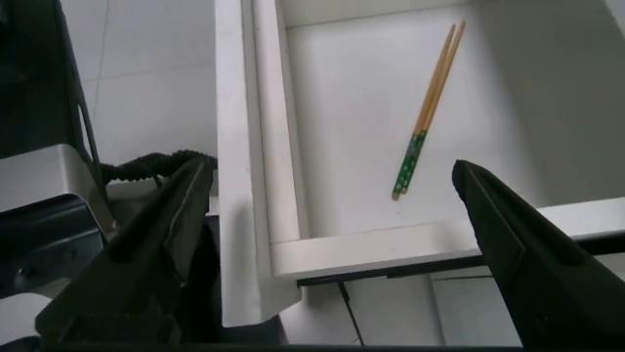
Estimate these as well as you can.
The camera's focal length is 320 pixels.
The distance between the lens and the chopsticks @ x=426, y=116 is 13.0 in.
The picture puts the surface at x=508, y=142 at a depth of 12.1 in.
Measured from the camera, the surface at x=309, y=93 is 14.4 in away.
